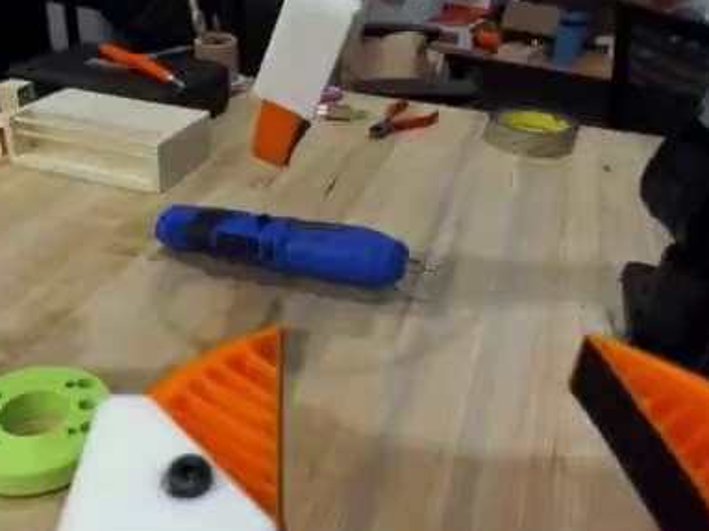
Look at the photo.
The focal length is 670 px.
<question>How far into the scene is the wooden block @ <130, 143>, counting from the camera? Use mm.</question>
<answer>666 mm</answer>
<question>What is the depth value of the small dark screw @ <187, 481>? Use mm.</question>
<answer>130 mm</answer>
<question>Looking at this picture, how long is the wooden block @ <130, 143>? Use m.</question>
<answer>0.210 m</answer>
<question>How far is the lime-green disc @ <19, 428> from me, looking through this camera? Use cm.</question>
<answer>38.9 cm</answer>
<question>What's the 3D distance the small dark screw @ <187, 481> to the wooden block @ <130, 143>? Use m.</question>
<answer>0.583 m</answer>
